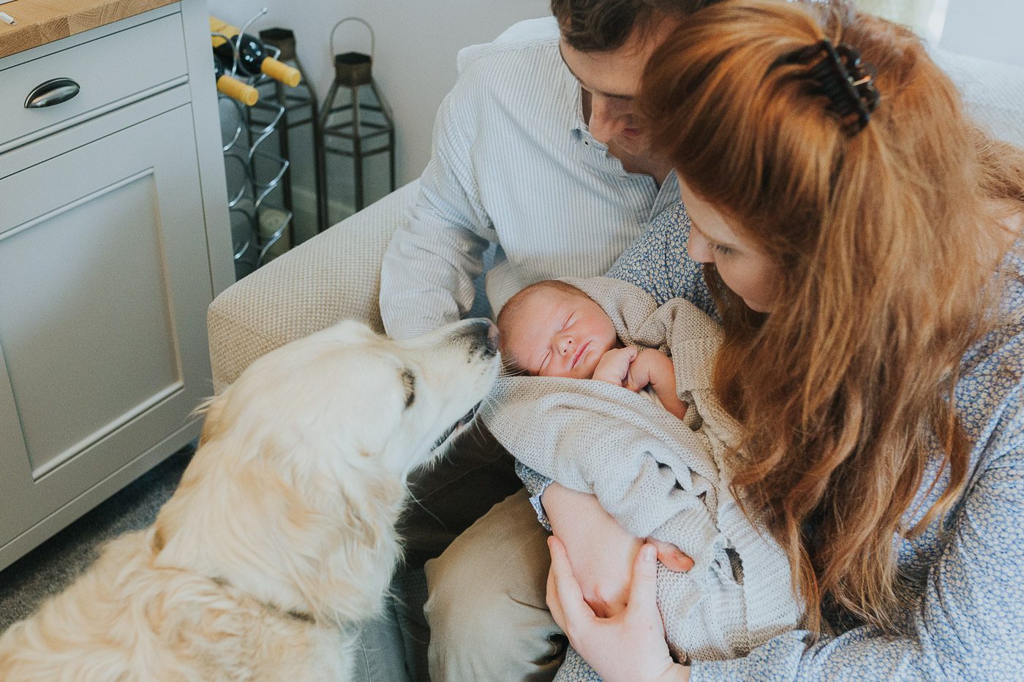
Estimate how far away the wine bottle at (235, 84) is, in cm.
182.6
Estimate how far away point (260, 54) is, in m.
2.057
